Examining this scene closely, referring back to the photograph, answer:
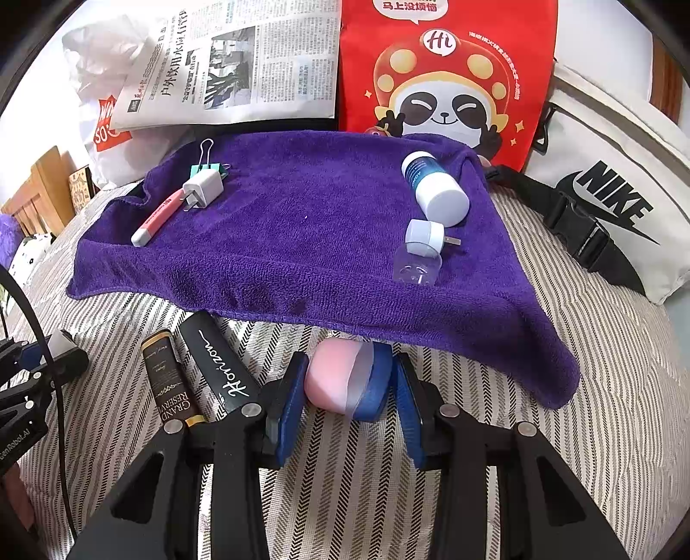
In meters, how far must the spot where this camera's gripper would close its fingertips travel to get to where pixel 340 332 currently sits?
0.02

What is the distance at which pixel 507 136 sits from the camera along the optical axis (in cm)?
21.9

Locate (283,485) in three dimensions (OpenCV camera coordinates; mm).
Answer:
(-28, 81, 87)

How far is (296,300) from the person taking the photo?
0.395ft

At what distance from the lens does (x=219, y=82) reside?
7.93 inches

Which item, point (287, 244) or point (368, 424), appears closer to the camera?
point (368, 424)

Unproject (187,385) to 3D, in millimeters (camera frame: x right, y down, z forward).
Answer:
(-80, 45, 107)

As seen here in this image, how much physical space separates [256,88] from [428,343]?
11.69 inches

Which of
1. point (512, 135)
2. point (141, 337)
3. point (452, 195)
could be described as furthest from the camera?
point (512, 135)

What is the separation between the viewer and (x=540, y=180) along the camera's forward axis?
0.759ft

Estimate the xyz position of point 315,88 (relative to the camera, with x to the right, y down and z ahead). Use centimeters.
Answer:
(-3.6, -21.2, 21.3)

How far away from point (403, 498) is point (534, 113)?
0.35 m

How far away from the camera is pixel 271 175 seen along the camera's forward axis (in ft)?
0.79

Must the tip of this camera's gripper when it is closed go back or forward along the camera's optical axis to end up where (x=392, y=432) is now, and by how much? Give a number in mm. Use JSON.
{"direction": "back", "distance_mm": 24}

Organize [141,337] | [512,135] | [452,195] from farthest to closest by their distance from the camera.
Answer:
[512,135], [452,195], [141,337]

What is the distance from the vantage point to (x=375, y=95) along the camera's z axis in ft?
0.71

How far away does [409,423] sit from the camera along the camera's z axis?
0.08 m

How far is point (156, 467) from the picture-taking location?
0.05 metres

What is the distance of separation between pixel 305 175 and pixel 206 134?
0.16 m

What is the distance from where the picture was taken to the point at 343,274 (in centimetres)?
11.2

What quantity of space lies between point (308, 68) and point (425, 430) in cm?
30.8

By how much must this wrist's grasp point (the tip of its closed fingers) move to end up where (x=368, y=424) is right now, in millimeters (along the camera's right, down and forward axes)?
(7, 22, -22)

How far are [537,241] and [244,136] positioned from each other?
33.1cm

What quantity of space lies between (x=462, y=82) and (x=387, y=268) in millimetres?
218

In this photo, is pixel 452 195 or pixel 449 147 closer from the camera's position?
pixel 452 195

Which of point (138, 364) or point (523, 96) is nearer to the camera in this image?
point (138, 364)

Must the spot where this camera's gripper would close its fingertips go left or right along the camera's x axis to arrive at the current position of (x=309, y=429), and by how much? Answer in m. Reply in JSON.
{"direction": "left", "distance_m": 0.019}
